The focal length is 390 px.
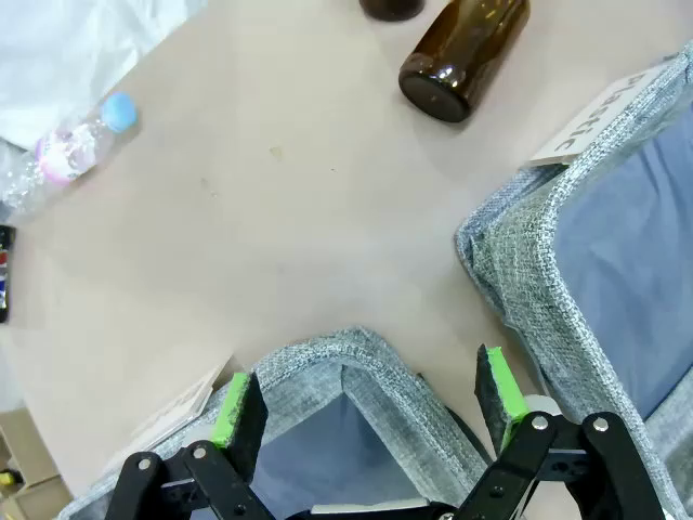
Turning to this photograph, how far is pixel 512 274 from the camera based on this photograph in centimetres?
15.3

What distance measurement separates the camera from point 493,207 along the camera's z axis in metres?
0.24

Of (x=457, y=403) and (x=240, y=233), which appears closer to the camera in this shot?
(x=457, y=403)

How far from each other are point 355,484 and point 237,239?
189mm

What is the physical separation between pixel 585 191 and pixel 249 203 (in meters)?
0.23

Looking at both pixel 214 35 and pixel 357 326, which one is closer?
pixel 357 326

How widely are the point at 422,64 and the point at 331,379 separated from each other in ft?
0.66

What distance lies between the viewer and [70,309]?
0.29 m

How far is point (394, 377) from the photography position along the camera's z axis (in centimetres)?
17.3

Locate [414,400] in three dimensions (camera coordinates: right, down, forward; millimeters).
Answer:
(31, 61, 171)

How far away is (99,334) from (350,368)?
22.0cm

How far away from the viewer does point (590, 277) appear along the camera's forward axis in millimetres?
220

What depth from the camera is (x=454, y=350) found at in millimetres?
239

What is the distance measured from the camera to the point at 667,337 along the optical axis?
205 mm

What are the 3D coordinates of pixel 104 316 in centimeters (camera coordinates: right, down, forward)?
(-20.5, 4.3, 28.7)

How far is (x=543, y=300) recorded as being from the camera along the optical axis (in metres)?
0.13

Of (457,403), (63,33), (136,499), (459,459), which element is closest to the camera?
(136,499)

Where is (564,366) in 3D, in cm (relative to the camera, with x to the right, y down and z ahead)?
(9.4, 4.3, 14.8)

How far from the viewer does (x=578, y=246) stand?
0.22 meters

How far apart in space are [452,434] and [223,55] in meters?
0.33

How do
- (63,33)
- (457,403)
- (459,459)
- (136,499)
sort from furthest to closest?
(63,33)
(457,403)
(459,459)
(136,499)

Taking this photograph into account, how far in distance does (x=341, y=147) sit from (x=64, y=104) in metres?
0.33

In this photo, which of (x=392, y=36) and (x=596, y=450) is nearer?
(x=596, y=450)
